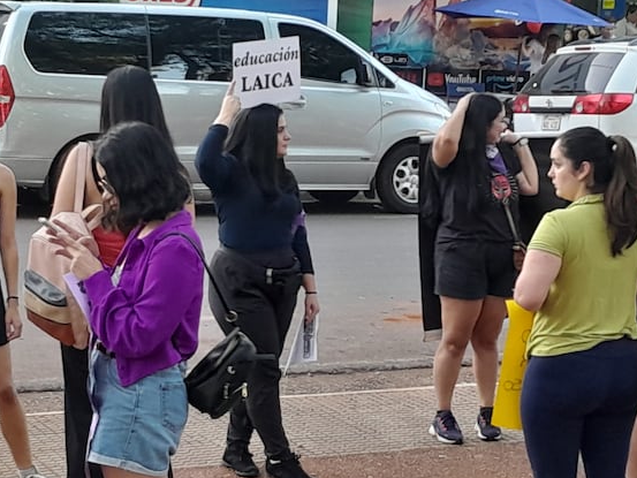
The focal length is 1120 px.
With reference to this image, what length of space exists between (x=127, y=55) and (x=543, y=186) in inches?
278

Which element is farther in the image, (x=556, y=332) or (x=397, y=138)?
(x=397, y=138)

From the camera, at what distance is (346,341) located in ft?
25.2

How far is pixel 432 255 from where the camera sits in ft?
18.3

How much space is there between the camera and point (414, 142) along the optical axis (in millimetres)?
12999

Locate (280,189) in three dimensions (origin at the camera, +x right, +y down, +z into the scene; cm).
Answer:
(-16, -21, 488)

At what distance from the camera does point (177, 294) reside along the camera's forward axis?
3.09 meters

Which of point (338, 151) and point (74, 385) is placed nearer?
point (74, 385)

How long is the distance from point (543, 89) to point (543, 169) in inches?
301

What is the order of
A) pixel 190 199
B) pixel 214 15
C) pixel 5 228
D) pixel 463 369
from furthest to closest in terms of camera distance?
pixel 214 15 → pixel 463 369 → pixel 5 228 → pixel 190 199

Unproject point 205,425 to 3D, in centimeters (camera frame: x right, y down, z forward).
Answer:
(-57, 95, 573)

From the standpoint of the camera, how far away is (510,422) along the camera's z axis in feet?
13.5

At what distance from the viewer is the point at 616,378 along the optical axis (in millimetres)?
3641

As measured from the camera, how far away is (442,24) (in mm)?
20108

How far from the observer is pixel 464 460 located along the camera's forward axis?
5321 millimetres

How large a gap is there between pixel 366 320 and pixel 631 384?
468 centimetres

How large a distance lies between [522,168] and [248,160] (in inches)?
59.5

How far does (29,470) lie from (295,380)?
2.30 meters

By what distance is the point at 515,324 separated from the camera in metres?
4.06

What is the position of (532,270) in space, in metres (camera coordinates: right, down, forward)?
(0.69, 0.10, 3.61)

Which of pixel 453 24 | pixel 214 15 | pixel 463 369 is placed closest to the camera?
pixel 463 369

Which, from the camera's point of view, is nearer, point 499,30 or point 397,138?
point 397,138

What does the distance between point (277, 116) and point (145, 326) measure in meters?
1.97
